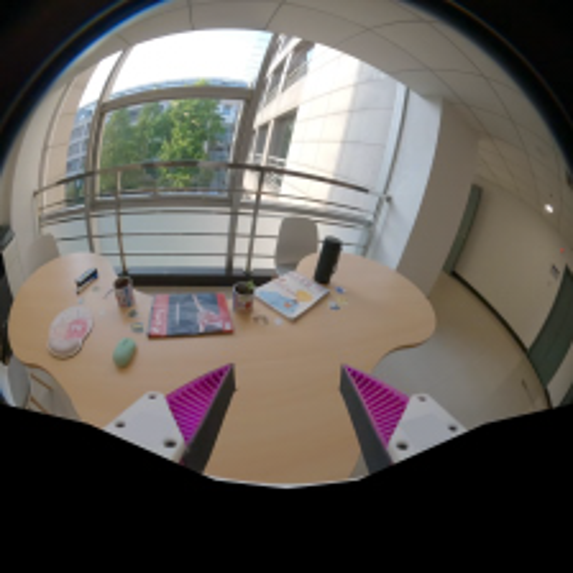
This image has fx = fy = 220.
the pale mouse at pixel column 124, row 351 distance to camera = 46.5cm
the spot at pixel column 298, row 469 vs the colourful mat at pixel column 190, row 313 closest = The spot at pixel column 298, row 469
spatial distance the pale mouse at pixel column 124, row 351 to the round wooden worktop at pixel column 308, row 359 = 53.7cm
